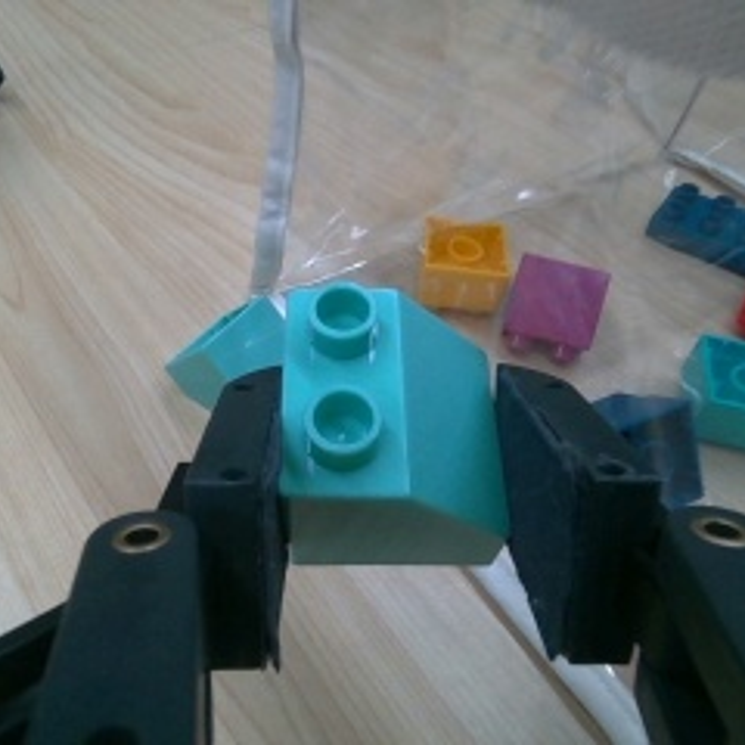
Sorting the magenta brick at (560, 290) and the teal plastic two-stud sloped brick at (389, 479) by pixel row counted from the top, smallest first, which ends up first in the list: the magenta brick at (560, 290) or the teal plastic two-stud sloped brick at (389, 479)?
The magenta brick
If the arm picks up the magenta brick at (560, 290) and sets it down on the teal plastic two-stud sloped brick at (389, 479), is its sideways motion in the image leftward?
Yes
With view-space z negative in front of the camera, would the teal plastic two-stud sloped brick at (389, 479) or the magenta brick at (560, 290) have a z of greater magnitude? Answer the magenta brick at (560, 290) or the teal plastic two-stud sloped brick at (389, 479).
The magenta brick
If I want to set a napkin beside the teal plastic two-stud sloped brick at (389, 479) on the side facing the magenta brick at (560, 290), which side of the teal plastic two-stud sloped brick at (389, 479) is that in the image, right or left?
Right
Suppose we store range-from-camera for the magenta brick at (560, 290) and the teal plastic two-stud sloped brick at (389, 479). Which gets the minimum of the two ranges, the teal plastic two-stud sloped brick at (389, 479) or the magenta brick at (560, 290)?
The teal plastic two-stud sloped brick
